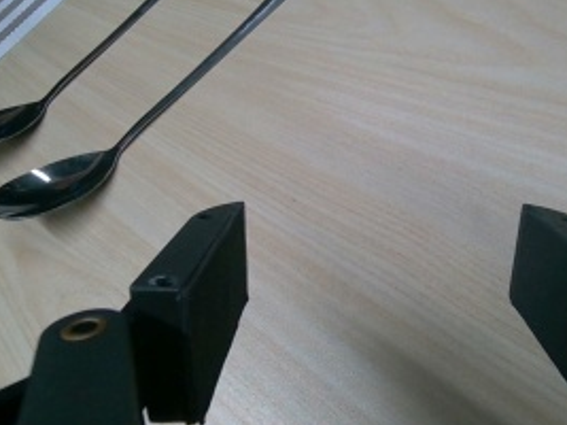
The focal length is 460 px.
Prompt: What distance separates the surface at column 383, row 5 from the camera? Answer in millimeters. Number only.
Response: 197

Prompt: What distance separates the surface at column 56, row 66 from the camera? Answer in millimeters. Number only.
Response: 275

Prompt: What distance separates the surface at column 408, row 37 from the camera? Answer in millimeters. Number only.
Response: 183

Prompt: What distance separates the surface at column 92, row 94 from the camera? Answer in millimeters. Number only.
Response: 249

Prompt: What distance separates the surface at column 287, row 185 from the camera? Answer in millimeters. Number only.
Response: 173

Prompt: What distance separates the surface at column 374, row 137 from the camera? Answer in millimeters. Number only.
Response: 168

